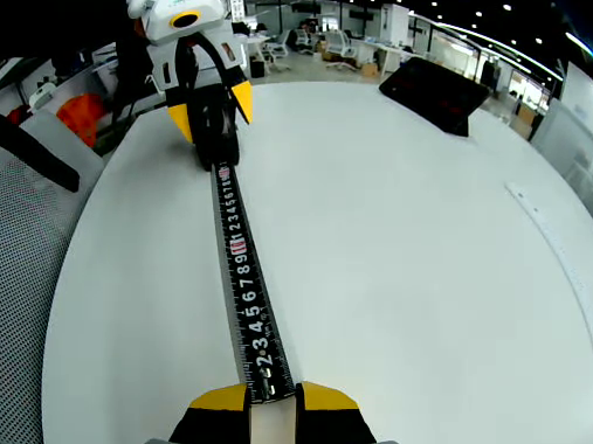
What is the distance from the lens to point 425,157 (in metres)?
0.288

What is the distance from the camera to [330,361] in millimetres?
126

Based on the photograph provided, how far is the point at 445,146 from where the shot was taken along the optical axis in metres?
0.321

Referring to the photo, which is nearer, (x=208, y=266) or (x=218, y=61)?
(x=208, y=266)

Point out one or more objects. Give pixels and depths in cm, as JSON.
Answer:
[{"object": "blade", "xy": [243, 276], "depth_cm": 15.4}, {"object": "case", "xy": [212, 133], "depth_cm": 23.9}]

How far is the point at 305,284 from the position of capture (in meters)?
0.162

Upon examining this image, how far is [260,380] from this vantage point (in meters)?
0.103

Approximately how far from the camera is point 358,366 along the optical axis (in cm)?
12.4

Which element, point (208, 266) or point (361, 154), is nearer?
point (208, 266)

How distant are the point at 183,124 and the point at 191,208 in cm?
11.1

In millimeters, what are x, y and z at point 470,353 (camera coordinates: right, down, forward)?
(127, 84, 125)

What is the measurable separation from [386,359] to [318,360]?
43mm

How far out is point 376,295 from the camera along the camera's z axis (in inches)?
6.19

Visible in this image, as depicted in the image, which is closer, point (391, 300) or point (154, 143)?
point (391, 300)

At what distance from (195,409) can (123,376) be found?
0.309 ft

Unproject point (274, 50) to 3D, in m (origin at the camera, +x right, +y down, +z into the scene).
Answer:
(-0.311, -3.218, 3.800)

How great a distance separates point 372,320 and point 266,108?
1.189 feet

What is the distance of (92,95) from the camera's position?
77.9 centimetres
